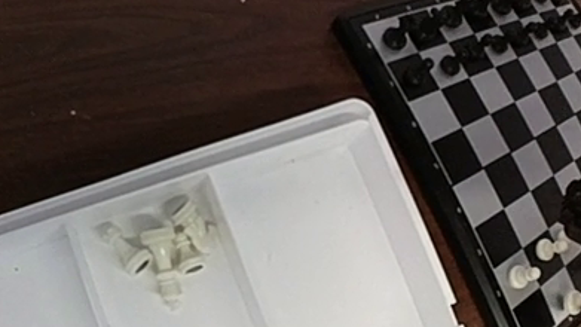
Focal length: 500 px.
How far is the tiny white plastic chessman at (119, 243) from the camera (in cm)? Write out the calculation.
True span ≈ 3.5 cm
Edges: (101, 225), (144, 268)
Span in pixels = √((144 - 101)² + (268 - 225)²) = 61 px
Distance = focal length · true span / span in pixels = 500 · 3.5 / 61 = 28.7 cm
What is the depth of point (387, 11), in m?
0.352
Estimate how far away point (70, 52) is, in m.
0.305
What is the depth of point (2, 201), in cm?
26.9
